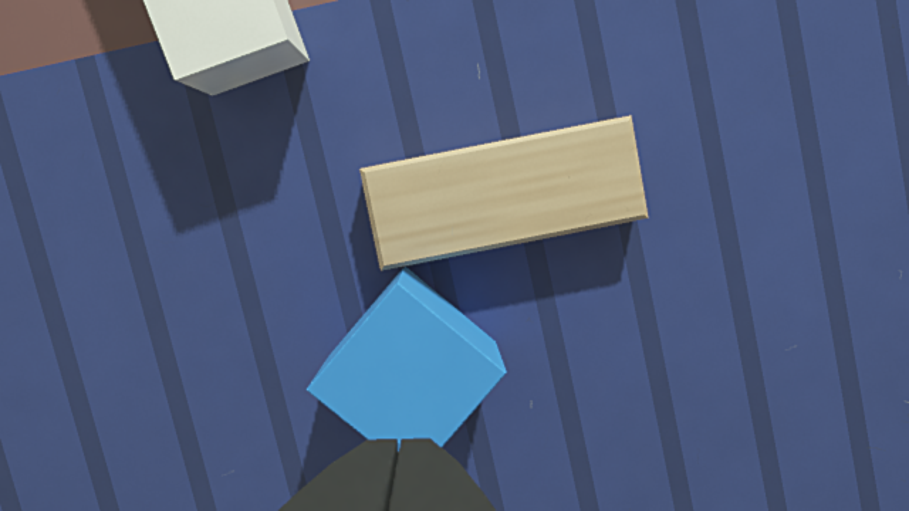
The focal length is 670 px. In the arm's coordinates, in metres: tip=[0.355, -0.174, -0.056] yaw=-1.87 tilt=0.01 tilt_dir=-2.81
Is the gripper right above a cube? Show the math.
Cube: at (409, 366)
Spot straight below the gripper: (408, 415)
Offset right in the picture ≈ 0.001 m
Offset up in the picture ≈ 0.013 m
Picture right, in the arm's axes = (cos(yaw), sin(yaw)) = (cos(-1.87), sin(-1.87)) = (-0.295, -0.956)
Picture up, in the arm's axes = (-sin(yaw), cos(yaw)) = (0.956, -0.295)
Move = offset right * picture right + offset up * picture up = 0.001 * (-0.295, -0.956) + 0.013 * (0.956, -0.295) = (0.012, -0.005) m
New position = tip + move = (0.355, -0.174) + (0.012, -0.005) = (0.367, -0.179) m
Length of the move = sqrt(0.012^2 + (-0.005)^2) = 0.013 m
Lined up (within 0.02 m)? 0.013 < 0.02, so yes
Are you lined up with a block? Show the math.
Block: at (504, 193)
Spot straight below the gripper: (408, 415)
Offset right in the picture ≈ 0.029 m
Offset up in the picture ≈ 0.059 m
Picture right, in the arm's axes = (cos(yaw), sin(yaw)) = (cos(-1.87), sin(-1.87)) = (-0.295, -0.956)
Picture up, in the arm's axes = (-sin(yaw), cos(yaw)) = (0.956, -0.295)
Move = offset right * picture right + offset up * picture up = 0.029 * (-0.295, -0.956) + 0.059 * (0.956, -0.295) = (0.048, -0.045) m
New position = tip + move = (0.355, -0.174) + (0.048, -0.045) = (0.403, -0.219) m
Length of the move = sqrt(0.048^2 + (-0.045)^2) = 0.066 m
Lined up (within 0.02 m)? 0.066 >= 0.02, so no
